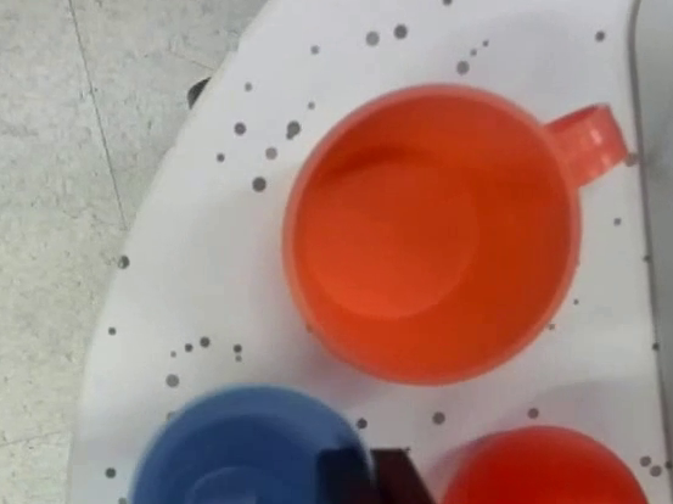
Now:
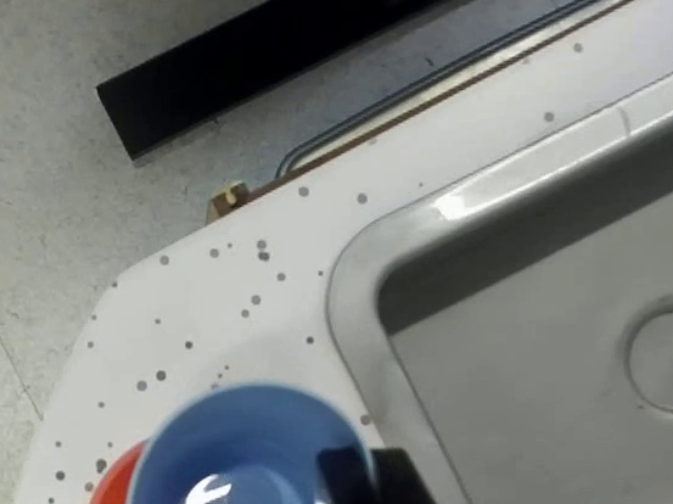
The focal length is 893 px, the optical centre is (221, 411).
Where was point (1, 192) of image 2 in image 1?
out of view
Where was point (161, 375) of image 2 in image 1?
[400, 31]
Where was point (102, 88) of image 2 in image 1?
out of view
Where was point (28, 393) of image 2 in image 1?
[94, 96]
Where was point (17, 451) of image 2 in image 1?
[69, 157]
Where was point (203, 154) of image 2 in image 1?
out of view
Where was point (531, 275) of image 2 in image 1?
out of view
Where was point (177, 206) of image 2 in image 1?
out of view
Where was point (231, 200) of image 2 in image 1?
out of view
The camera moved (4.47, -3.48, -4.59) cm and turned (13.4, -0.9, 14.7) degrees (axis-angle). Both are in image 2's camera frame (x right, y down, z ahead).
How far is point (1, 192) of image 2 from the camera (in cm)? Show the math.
In image 1: out of view, so can't triangulate
Estimated depth ≈ 82.8 cm
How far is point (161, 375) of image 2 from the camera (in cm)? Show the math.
In image 1: (400, 31)
Lens distortion: small
With the camera's turn undone = (400, 31) rotated by (-13.4, 0.9, -14.7) degrees = (331, 225)
Disparity in x = 331 − 161 = 170 px
Pixels from centre = 331 − 221 = 110 px
Depth = (focal length × move right − pixels from centre × move ahead) ÷ disparity = (893 × 4.47 − 110 × (-4.59)) ÷ 170 = (3991.71 − (-504.9)) ÷ 170 = 4496.61 ÷ 170 = 26.5 cm
